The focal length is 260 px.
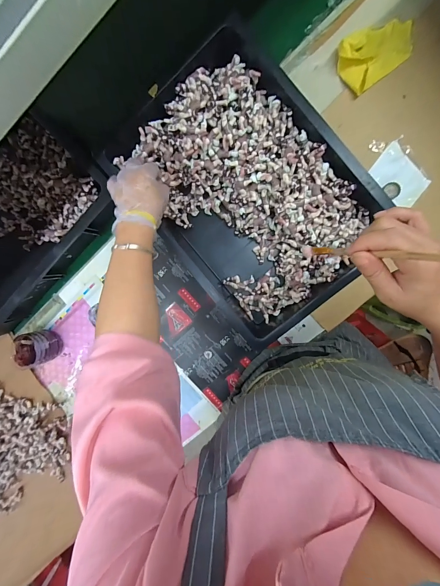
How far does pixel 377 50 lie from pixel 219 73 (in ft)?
0.906

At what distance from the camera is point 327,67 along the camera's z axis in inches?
18.65

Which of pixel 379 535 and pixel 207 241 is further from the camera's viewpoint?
pixel 207 241

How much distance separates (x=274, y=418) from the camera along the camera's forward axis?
0.228 metres

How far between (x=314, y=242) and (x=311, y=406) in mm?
304

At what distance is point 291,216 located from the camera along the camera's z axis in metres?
0.445

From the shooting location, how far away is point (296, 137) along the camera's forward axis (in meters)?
0.441

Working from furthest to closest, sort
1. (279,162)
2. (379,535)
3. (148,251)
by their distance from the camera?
(279,162) > (148,251) > (379,535)

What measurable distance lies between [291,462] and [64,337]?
562 mm

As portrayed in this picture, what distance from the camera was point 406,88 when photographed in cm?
45.5

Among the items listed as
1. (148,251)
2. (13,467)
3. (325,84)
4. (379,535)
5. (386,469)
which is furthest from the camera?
(13,467)

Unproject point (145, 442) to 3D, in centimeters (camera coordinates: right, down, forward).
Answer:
(-6.4, 13.0, 22.7)

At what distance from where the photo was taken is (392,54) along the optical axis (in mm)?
450

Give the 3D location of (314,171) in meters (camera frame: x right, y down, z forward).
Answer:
(0.155, -0.199, 0.427)

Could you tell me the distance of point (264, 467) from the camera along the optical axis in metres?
0.195

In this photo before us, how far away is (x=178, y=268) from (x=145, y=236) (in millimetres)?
186

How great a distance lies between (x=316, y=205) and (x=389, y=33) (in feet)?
1.047

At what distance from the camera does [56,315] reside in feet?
1.912

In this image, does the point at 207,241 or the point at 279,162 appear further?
the point at 207,241

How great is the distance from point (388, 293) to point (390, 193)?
33.6 cm

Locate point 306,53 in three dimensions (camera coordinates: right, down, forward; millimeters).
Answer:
(158, -434, 475)

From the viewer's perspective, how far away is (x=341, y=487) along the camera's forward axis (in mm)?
181

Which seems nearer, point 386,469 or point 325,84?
point 386,469
